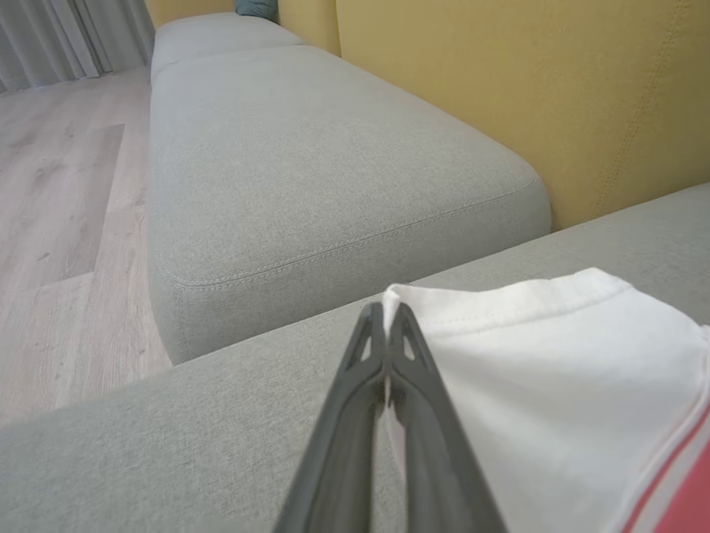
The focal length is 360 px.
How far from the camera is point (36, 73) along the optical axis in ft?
8.862

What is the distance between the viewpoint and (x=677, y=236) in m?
0.322

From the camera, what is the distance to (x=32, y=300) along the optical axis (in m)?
0.919

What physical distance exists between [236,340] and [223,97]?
60.1 cm

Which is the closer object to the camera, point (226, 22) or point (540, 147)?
point (540, 147)

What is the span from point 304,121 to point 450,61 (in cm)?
33.1

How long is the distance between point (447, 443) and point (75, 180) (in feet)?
5.794

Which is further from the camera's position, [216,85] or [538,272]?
[216,85]

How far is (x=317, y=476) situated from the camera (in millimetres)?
55

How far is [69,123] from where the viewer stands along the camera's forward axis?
1966mm

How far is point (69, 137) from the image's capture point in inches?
71.15

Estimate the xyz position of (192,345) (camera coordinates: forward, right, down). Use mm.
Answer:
(408, -178, 87)

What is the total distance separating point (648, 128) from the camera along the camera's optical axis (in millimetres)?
433

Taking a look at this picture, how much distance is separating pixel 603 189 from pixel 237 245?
50.8cm

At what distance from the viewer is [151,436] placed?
0.229 m

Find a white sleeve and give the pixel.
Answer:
[562, 371]

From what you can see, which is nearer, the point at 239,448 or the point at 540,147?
the point at 239,448

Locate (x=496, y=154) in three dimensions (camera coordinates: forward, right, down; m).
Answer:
(0.542, 0.217, -0.172)
